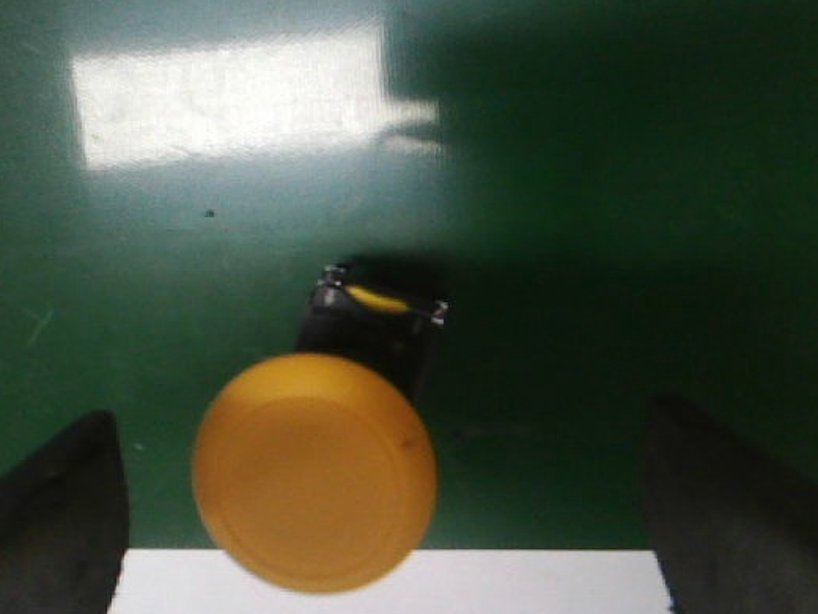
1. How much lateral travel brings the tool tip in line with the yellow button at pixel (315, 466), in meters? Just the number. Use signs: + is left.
+0.013
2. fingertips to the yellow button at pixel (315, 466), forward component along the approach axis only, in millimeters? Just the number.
8
